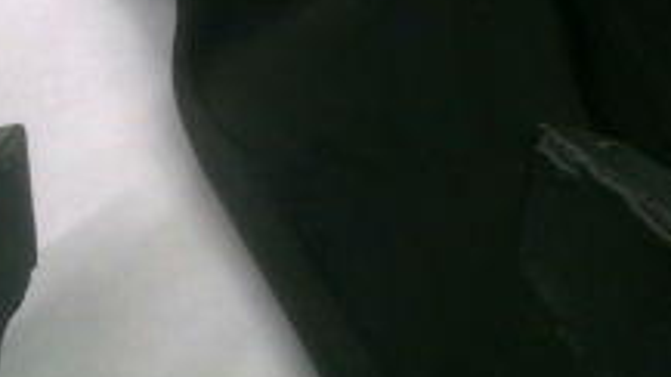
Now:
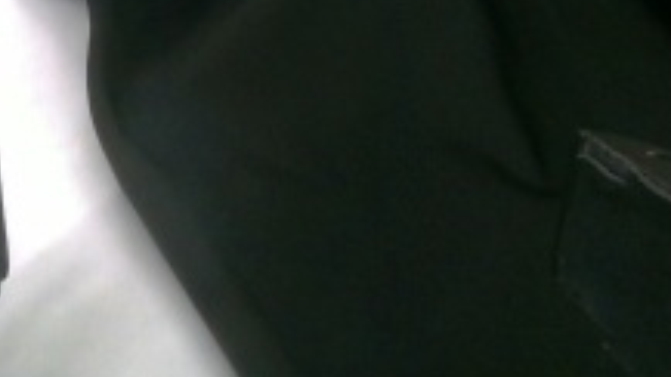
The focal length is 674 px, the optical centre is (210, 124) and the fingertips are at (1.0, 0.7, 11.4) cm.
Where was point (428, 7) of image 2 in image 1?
[502, 12]
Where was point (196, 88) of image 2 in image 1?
[275, 75]
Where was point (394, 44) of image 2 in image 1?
[467, 46]
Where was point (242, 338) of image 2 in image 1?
[311, 319]
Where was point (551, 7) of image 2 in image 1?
[624, 21]
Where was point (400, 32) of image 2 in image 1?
[474, 34]
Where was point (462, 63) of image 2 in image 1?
[535, 69]
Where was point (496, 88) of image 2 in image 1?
[568, 96]
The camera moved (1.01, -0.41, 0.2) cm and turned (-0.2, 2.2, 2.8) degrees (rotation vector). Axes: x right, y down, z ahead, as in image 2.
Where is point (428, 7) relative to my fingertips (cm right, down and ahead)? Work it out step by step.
Match in image 1: (502, 12)
Lens distortion: small
With the camera's turn undone = (502, 12) rotated by (0.2, -2.2, -2.8) degrees = (466, -2)
Shift in x = 466 - 428 = 38 px
Pixels from centre = 466 - 210 = 256 px
Depth = (focal length × move right - pixels from centre × move ahead) / shift = (674 × 1.01 - 256 × 0.2) / 38 = (680.74 - 51.2) / 38 = 629.54 / 38 = 16.6 cm
Right of the camera = (x - centre x) × depth / focal length = (428 - 210) × 16.6 / 674 = 5.4 cm
Down from the camera = (y - centre y) × depth / focal length = (7 - 124) × 16.6 / 674 = -2.9 cm
From the fingertips = (right, down, depth) - fingertips = (5.4, -2.9, 16.6) - (1.0, 0.7, 11.4) = (4.4, -3.6, 5.2) cm
Between the fingers? no
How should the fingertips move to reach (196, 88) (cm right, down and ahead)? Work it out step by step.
Match in image 1: (275, 75)
Lens distortion: small
With the camera's turn undone = (275, 75) rotated by (0.2, -2.2, -2.8) degrees = (246, 70)
Shift in x = 246 - 196 = 50 px
Pixels from centre = 246 - 210 = 36 px
Depth = (focal length × move right - pixels from centre × move ahead) / shift = (674 × 1.01 - 36 × 0.2) / 50 = (680.74 - 7.2) / 50 = 673.54 / 50 = 13.5 cm
Right of the camera = (x - centre x) × depth / focal length = (196 - 210) × 13.5 / 674 = -0.3 cm
Down from the camera = (y - centre y) × depth / focal length = (88 - 124) × 13.5 / 674 = -0.7 cm
From the fingertips = (right, down, depth) - fingertips = (-0.3, -0.7, 13.5) - (1.0, 0.7, 11.4) = (-1.3, -1.4, 2.1) cm
Between the fingers? no
